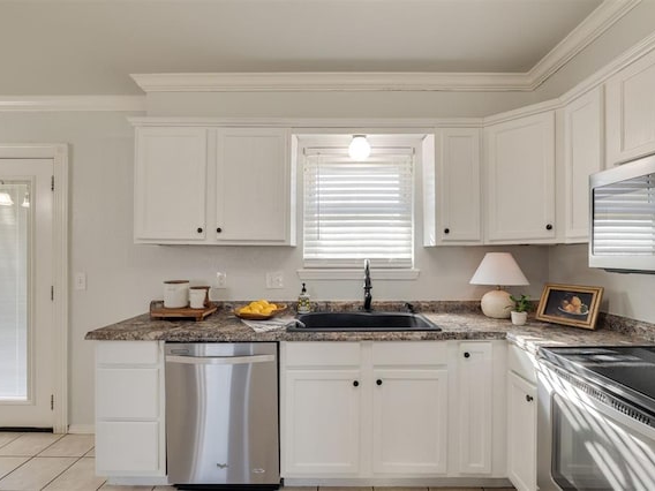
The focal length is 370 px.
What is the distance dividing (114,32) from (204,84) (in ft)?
1.93

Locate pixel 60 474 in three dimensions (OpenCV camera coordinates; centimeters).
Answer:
(-158, 135, 213)

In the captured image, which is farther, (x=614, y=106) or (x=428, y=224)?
(x=428, y=224)

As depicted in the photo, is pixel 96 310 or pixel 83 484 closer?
pixel 83 484

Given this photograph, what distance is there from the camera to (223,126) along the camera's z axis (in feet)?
7.55

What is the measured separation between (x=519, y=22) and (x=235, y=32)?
153 centimetres

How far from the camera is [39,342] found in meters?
2.64

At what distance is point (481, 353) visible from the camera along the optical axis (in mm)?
1949

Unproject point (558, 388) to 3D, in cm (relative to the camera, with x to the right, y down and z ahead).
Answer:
(92, 57, 149)

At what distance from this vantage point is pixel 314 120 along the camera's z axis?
2.31 meters

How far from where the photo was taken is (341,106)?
99.9 inches

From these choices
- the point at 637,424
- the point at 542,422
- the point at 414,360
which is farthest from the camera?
the point at 414,360

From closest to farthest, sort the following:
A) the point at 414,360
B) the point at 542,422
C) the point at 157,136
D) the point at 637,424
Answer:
the point at 637,424, the point at 542,422, the point at 414,360, the point at 157,136

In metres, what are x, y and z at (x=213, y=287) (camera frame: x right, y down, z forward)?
(-0.80, 0.30, 2.57)

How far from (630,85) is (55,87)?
11.1ft

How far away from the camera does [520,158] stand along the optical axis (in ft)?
7.13

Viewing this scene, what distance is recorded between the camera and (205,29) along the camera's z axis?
1997 mm

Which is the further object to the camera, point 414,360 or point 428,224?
point 428,224

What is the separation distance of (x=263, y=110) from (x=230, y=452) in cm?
211

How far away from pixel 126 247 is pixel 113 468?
1426 mm

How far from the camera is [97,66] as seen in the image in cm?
234

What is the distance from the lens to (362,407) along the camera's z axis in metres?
1.92

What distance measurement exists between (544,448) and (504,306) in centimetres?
86
